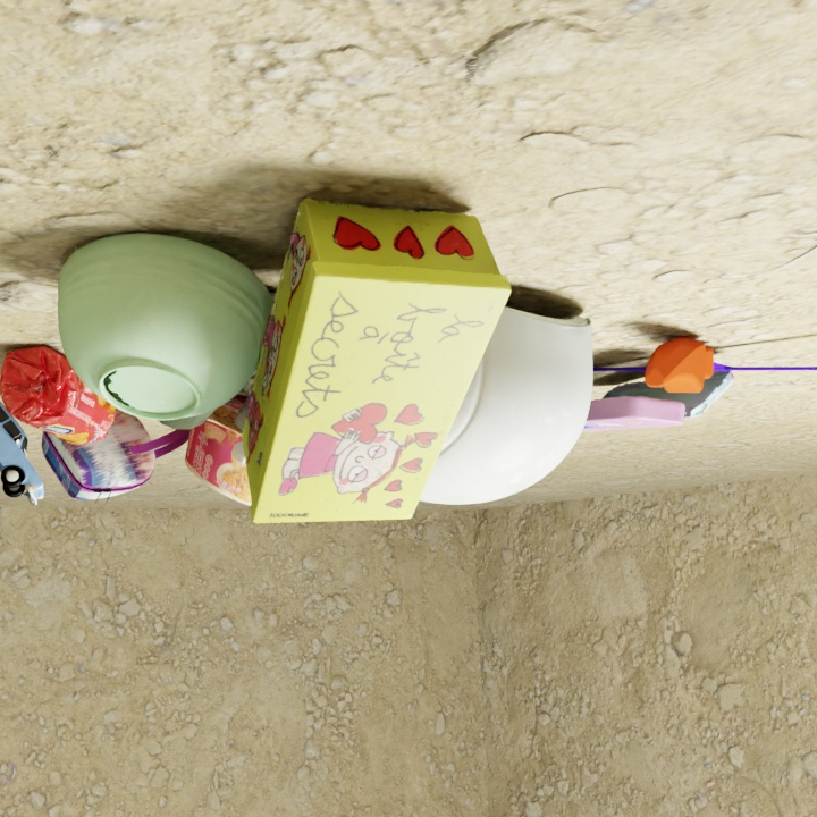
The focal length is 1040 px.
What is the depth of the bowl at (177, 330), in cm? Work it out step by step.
Endpoints: (57, 327), (266, 327)
Real span ≈ 14.0 cm
Apparent span = 266 - 57 = 209 px
Depth = focal length × real span / apparent span = 1040 × 14.0 / 209 = 69.7 cm
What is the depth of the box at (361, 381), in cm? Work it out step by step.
Endpoints: (414, 211), (334, 522)
Real span ≈ 20.7 cm
Apparent span = √((414 - 334)² + (522 - 211)²) = 321 px
Depth = focal length × real span / apparent span = 1040 × 20.7 / 321 = 67.1 cm
